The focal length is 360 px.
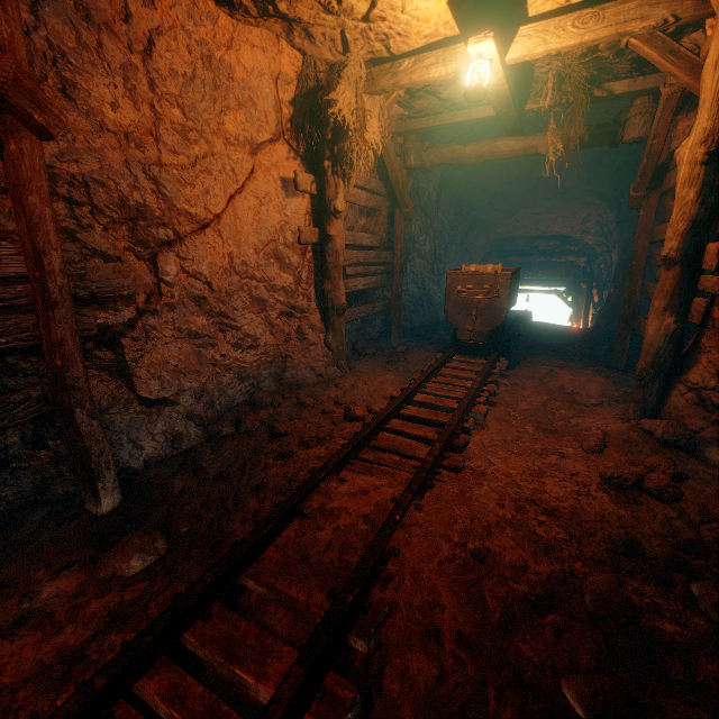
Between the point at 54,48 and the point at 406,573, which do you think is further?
the point at 54,48

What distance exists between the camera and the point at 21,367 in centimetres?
287

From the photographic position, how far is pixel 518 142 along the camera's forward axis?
625 cm

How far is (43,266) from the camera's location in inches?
93.3

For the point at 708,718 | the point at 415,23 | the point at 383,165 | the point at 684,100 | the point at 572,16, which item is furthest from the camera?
the point at 383,165

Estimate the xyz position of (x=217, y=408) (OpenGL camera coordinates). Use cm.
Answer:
(-179, -61, -452)

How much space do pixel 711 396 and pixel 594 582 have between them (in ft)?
8.72

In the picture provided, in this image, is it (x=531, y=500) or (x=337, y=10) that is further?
(x=337, y=10)

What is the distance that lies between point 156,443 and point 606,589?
3.80 metres

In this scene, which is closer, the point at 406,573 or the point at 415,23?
the point at 406,573

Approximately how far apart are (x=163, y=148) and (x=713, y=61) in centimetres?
502

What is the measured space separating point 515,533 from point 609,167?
35.9 feet

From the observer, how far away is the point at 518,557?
7.36 feet

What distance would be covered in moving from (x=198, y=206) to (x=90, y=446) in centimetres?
259

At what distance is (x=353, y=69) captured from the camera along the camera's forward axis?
459 centimetres

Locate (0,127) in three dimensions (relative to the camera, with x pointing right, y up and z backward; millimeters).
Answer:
(-2176, 1407, -2180)

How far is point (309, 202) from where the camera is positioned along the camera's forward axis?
17.4 ft

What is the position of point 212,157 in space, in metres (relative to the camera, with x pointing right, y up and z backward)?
(-1.62, 2.23, -3.98)

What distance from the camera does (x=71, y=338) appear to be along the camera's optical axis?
2574 millimetres

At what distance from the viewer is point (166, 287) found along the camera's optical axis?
370cm

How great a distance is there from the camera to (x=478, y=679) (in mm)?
1711

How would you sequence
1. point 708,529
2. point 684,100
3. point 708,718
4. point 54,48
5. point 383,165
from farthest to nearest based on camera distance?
1. point 383,165
2. point 684,100
3. point 54,48
4. point 708,529
5. point 708,718

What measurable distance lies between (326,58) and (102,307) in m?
4.12
